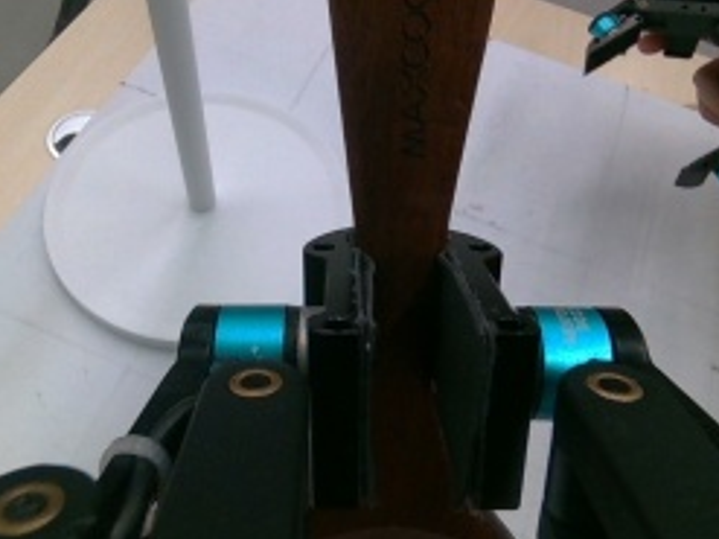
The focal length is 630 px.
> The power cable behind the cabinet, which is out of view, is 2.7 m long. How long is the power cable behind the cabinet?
2.7 m
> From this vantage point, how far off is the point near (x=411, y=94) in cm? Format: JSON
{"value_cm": 7.9}
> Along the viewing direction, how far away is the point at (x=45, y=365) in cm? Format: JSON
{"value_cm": 37.3}
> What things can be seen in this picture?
A black and blue gripper, a dark wooden object, a white pole on a round base, a pale table covering, part of a hand and another black device.
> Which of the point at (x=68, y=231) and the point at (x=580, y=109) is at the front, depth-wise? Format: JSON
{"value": "point at (x=68, y=231)"}
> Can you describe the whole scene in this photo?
A black gripper with bright blue joints is holding a dark brown wooden object upright between its jaws. Behind it, a white round base with a white pole stands on a pale covering over a light wood surface. At the upper right, part of a hand can be seen next to another black device with a blue part.
